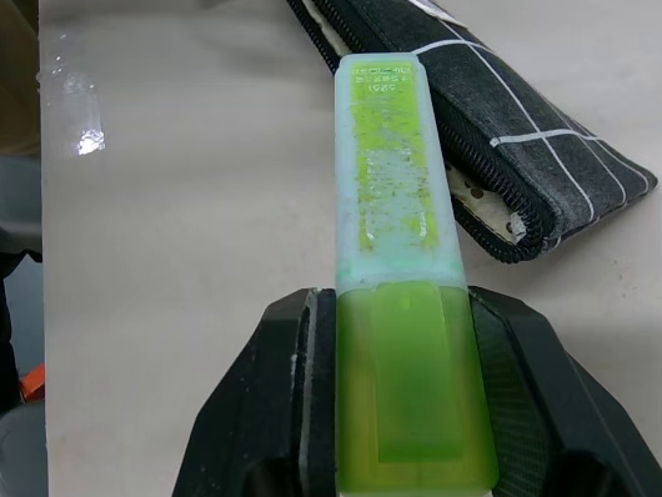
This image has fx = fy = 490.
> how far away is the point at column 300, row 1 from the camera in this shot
0.183 m.
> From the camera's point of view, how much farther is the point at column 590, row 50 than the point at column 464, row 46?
0.086 m.
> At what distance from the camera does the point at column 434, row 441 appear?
0.071 m.
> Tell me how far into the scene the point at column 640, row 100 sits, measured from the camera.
0.247 m.
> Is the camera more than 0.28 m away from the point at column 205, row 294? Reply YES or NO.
NO.
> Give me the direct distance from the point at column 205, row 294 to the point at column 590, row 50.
0.242 m.
